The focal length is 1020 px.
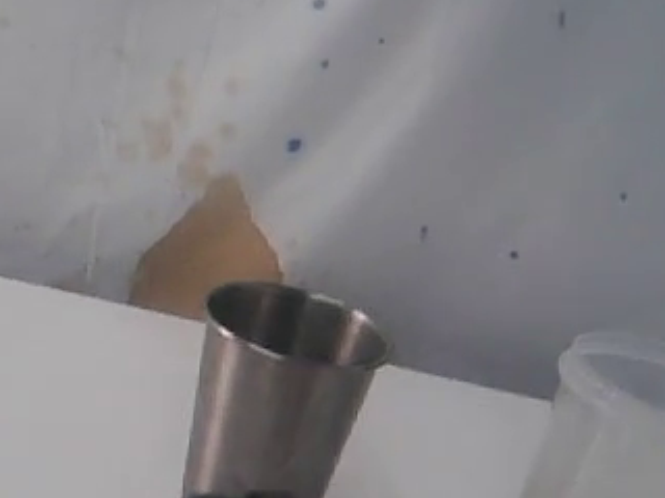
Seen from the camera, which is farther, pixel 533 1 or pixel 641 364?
pixel 533 1

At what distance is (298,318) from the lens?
50.1 centimetres

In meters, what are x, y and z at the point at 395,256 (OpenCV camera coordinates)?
(0.049, 0.006, 0.800)

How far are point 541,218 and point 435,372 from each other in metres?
0.15

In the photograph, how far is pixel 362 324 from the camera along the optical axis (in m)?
0.49

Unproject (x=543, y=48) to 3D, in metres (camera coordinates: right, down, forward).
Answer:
(0.149, -0.143, 0.759)

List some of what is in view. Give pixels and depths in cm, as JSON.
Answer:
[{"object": "steel tumbler", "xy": [283, 389], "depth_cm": 42.2}]

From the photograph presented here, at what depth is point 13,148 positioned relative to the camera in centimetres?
76.5

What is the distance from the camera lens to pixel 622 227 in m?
0.80

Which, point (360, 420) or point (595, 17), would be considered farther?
point (595, 17)

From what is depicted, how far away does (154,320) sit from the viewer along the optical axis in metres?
0.74

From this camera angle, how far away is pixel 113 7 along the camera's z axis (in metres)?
0.74

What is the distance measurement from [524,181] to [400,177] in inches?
3.63

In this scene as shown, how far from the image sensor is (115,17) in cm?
74.2

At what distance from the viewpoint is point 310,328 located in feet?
1.64

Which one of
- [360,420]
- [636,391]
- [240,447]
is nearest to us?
[240,447]

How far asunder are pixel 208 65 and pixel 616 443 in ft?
1.40

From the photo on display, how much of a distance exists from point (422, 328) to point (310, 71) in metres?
0.22
